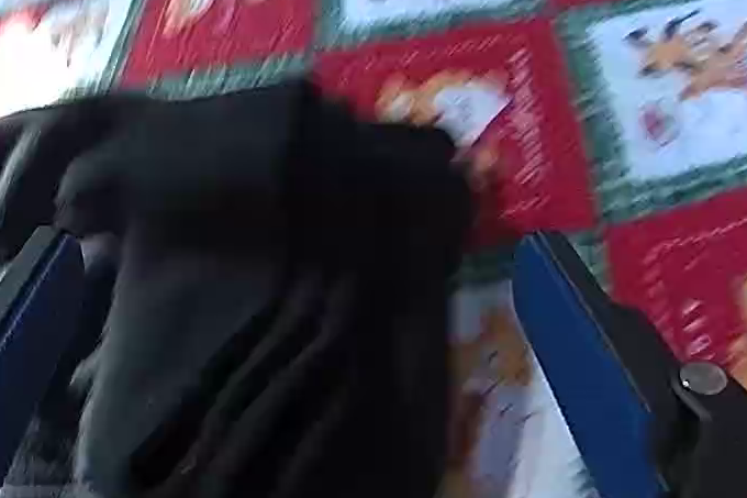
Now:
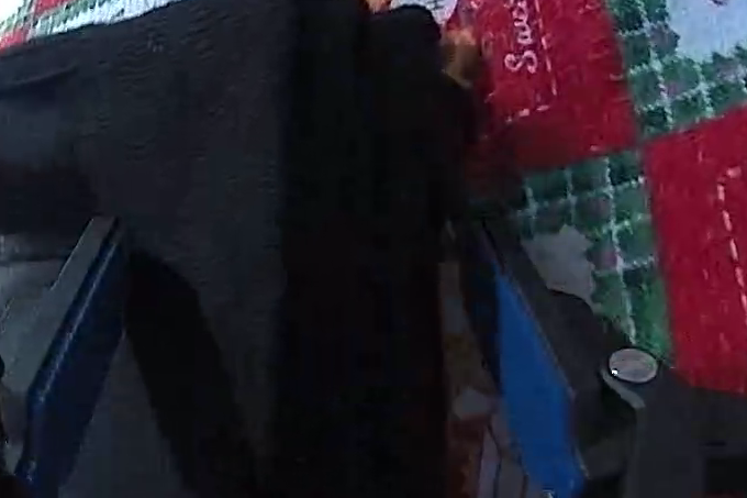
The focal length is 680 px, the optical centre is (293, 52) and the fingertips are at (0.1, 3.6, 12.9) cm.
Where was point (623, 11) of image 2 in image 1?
[595, 153]
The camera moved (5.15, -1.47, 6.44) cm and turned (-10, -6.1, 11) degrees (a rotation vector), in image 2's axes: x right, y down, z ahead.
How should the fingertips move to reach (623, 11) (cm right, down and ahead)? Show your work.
Same point in image 1: (595, 153)
Lens distortion: too large to triangulate
Depth ≈ 11.8 cm
Right of the camera ≈ 6.3 cm
Down from the camera ≈ -0.8 cm
Offset = (right, down, depth) - fingertips = (6.3, -0.8, 11.8) - (0.1, 3.6, 12.9) = (6.2, -4.4, -1.1) cm
Between the fingers? no
